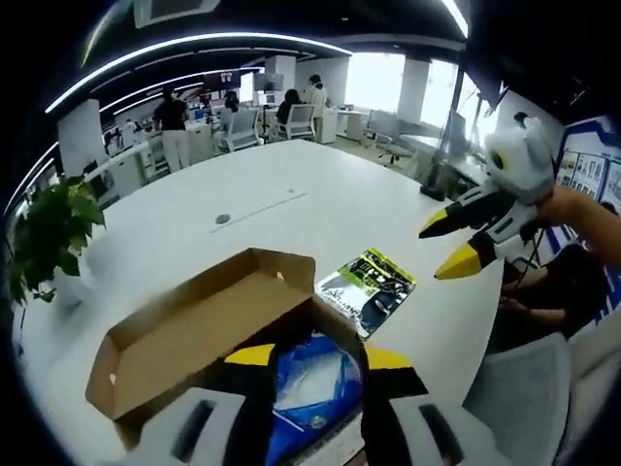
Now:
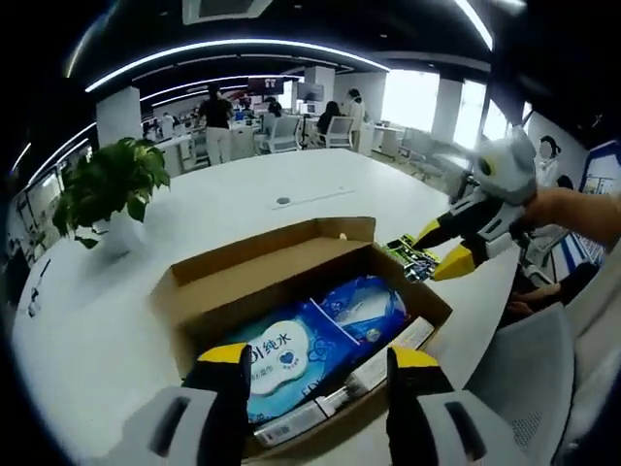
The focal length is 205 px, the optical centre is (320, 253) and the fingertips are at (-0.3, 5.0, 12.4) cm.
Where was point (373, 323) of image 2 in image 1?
[316, 409]
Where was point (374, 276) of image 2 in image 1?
[322, 334]
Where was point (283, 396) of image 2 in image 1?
out of view
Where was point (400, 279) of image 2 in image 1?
[350, 341]
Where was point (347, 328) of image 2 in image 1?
[288, 414]
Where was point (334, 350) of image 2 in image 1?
[275, 439]
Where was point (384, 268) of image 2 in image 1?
[332, 327]
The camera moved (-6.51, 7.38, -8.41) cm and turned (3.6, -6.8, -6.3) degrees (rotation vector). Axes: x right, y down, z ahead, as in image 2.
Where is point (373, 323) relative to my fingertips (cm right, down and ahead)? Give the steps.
In image 1: (316, 409)
Lens distortion: too large to triangulate
Depth ~ 23.0 cm
Right of the camera ~ 6.3 cm
Down from the camera ~ 8.4 cm
From the fingertips = (right, down, depth) - fingertips = (6.3, 8.4, 23.0) - (-0.3, 5.0, 12.4) = (6.6, 3.4, 10.6) cm
Would closing now pinch that exact spot? no
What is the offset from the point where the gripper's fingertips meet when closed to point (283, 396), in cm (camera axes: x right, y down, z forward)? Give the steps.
In image 1: out of view, so can't triangulate
Depth ~ 17.6 cm
Right of the camera ~ -3.8 cm
Down from the camera ~ 15.1 cm
From the fingertips = (right, down, depth) - fingertips = (-3.8, 15.1, 17.6) - (-0.3, 5.0, 12.4) = (-3.5, 10.1, 5.2) cm
Would closing now pinch that exact spot? no
